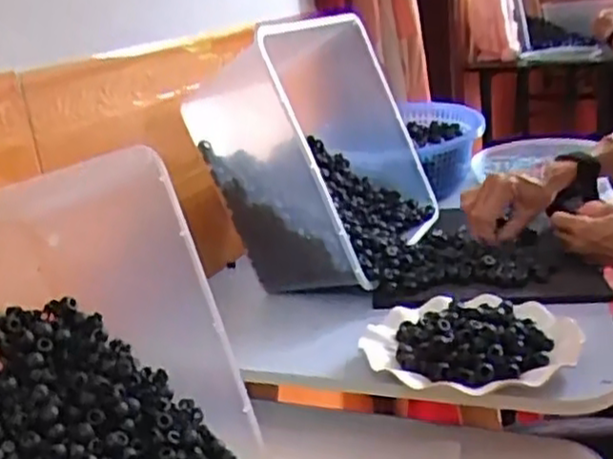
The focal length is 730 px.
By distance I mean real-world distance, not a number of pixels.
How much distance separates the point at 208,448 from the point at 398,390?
0.165 metres

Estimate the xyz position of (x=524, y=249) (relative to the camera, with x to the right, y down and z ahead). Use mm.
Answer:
(254, 23, 844)

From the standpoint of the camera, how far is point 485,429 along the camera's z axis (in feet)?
2.162

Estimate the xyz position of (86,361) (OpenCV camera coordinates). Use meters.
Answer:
(-0.176, 0.106, 0.594)

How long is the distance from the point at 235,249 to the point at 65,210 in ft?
1.274

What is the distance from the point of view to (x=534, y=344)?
2.012ft

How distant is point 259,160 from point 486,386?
0.424 meters

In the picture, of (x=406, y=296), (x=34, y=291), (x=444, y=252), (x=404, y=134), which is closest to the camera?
(x=34, y=291)

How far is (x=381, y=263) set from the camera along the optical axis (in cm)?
81.7

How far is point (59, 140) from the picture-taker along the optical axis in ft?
2.360

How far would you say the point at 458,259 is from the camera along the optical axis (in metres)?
0.838

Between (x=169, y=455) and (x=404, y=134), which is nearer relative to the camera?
(x=169, y=455)

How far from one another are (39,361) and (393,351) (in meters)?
0.294

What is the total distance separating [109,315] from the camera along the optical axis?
2.146 ft

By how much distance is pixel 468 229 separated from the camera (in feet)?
3.132

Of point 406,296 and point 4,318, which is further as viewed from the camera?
point 406,296

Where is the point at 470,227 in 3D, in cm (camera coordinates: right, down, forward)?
(21.4, -0.3, 94.9)

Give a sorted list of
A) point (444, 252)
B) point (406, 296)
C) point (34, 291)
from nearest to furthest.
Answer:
point (34, 291) < point (406, 296) < point (444, 252)

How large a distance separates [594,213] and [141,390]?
52.5 cm

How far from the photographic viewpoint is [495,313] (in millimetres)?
663

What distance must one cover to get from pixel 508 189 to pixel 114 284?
0.476 metres

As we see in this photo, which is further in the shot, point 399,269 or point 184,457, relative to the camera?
point 399,269

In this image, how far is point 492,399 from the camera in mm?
582
